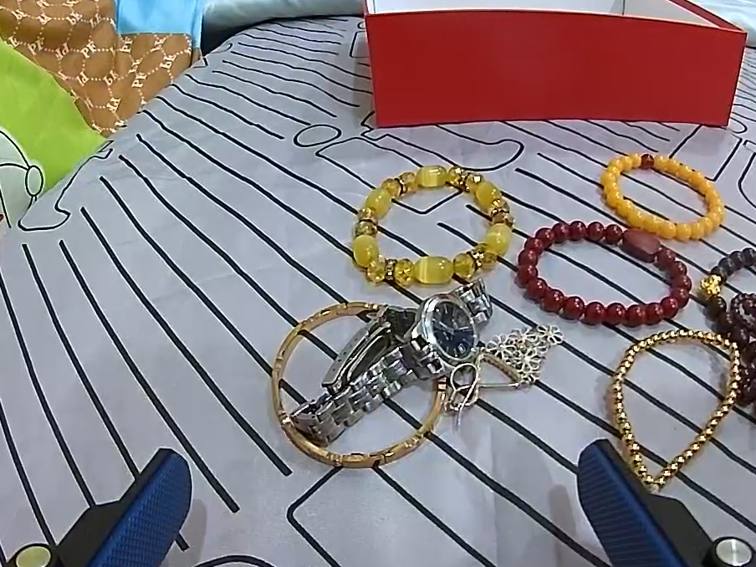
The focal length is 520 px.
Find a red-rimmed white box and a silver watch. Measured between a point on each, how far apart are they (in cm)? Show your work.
Red-rimmed white box: at (461, 40), depth ≈ 23.2 cm
Silver watch: at (405, 345), depth ≈ 15.1 cm
Difference across the image ≈ 14.7 cm
Depth difference = 23.2 - 15.1 = 8.1 cm
Distance = √(difference across the image² + depth difference²) = √(14.7² + 8.1²) = 16.8 cm
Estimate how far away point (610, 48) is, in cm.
22.8
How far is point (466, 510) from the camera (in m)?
0.125
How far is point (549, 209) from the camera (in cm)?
21.1
